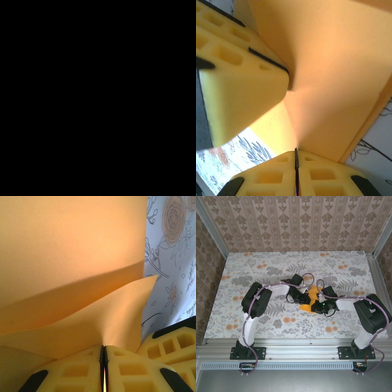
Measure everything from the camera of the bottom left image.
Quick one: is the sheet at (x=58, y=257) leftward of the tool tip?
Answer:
yes
